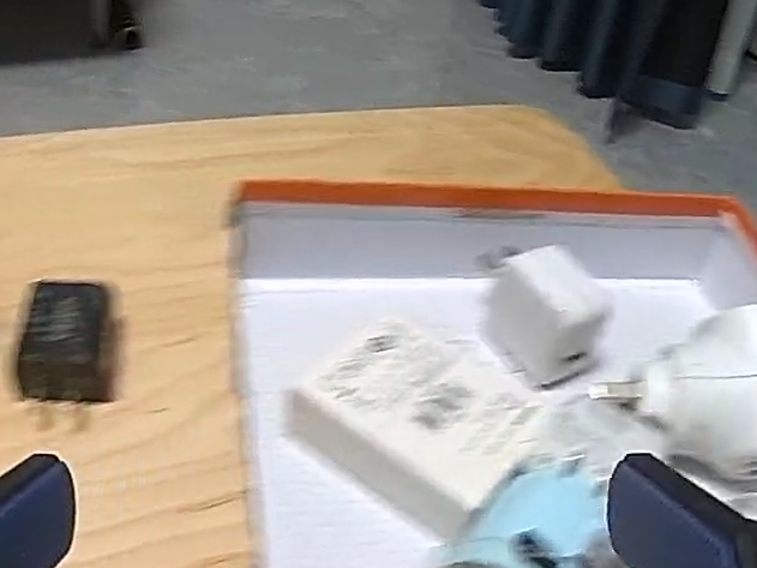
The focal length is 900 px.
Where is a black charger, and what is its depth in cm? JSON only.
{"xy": [70, 340], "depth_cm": 31.0}
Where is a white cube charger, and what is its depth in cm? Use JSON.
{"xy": [547, 324], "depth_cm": 32.9}
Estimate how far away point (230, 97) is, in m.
1.27
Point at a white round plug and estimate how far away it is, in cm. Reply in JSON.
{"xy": [733, 390], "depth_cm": 29.3}
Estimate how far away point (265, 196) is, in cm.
35.3
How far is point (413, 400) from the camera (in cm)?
29.9
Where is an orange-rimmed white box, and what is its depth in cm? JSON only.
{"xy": [668, 265], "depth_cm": 40.6}
